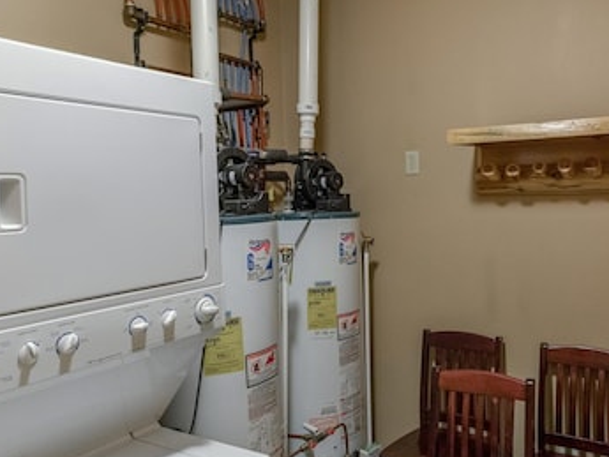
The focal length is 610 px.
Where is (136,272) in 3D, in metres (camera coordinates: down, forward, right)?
(0.10, 1.34, -0.36)

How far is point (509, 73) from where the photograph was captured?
8.32 ft

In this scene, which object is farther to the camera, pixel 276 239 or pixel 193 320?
pixel 276 239

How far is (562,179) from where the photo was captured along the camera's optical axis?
238 centimetres

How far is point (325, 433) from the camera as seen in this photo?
93.0 inches

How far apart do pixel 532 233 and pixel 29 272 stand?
1978 mm

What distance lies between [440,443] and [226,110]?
1557mm

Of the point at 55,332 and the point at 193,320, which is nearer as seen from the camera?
the point at 55,332

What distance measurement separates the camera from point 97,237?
1.26m

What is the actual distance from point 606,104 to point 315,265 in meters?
1.29

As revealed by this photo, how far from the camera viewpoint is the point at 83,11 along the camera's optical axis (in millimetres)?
2309

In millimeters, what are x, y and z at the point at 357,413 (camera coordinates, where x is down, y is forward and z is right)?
(794, 2525, 228)

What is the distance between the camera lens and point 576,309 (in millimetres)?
2364

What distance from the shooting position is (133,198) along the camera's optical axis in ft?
4.40

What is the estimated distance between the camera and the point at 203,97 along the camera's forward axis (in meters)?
1.52

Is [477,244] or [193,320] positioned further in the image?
[477,244]

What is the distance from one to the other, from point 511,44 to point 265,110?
1165mm

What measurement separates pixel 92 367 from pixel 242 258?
77 centimetres

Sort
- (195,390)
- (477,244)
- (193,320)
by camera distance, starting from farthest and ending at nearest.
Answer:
(477,244) > (195,390) > (193,320)

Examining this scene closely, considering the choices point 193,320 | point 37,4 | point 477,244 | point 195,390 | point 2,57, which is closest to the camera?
point 2,57

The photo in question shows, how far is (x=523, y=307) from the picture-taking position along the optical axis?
2489 millimetres

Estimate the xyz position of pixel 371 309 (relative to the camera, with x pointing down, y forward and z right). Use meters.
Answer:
(0.40, 2.93, 0.33)

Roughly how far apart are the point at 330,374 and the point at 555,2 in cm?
174
